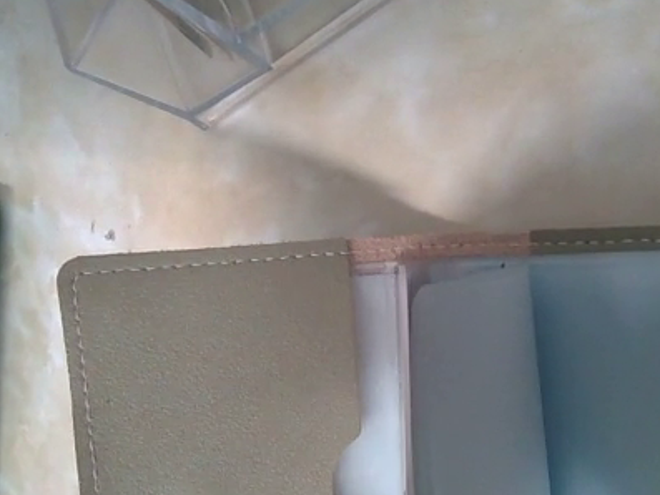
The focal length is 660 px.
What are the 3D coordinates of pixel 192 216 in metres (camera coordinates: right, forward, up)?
(-0.039, 0.194, 0.008)

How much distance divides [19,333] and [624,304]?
0.786 feet

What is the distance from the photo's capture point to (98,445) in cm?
13.3

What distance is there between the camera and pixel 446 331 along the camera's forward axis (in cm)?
10.4

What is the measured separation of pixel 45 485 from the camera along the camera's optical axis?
26.8 centimetres

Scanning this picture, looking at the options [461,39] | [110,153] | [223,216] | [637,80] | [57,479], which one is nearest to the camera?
[637,80]

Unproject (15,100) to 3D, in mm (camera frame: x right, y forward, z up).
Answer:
(-110, 250, 51)

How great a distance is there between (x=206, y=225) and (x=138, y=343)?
0.06 meters

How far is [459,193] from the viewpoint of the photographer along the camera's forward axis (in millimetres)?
137

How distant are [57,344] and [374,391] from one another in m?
0.17

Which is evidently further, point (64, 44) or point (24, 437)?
point (24, 437)

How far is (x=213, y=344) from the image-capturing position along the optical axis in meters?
0.13

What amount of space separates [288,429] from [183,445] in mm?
21

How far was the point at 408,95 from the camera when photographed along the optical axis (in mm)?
144

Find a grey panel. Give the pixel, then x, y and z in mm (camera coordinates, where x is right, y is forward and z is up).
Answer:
(210, 414), at (-23, 130, -33)

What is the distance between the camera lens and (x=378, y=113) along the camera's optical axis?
0.490 feet

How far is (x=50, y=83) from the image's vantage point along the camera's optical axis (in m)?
0.23

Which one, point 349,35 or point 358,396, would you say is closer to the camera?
point 358,396
